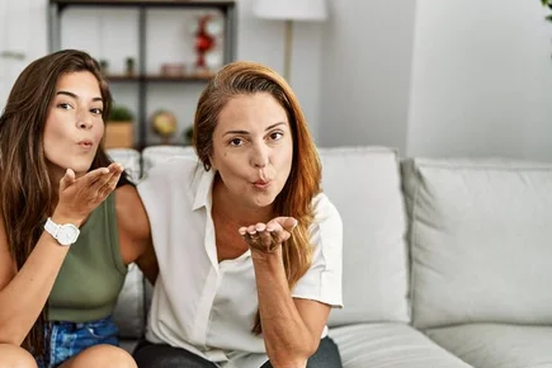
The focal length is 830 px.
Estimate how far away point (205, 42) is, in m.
4.562
